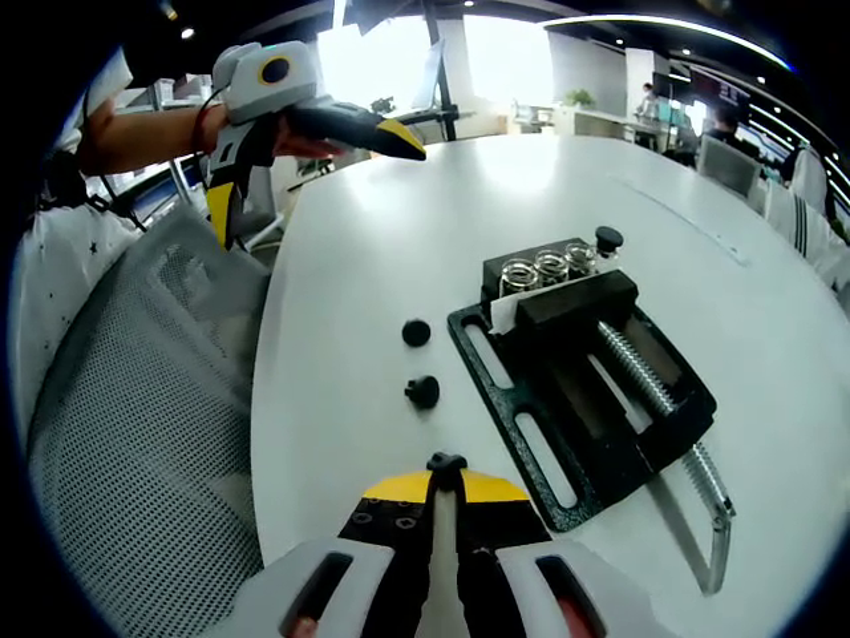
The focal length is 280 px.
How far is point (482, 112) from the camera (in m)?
3.383
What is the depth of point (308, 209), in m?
0.431
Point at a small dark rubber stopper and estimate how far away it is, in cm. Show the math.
Location: (423, 391)
Edge pixels: (405, 392), (438, 392)
Size in pixels = 438 - 405 = 33 px
True size ≈ 1.8 cm
Distance = focal length × true size / size in pixels = 280 × 1.8 / 33 = 15.3 cm
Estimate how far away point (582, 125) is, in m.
2.486
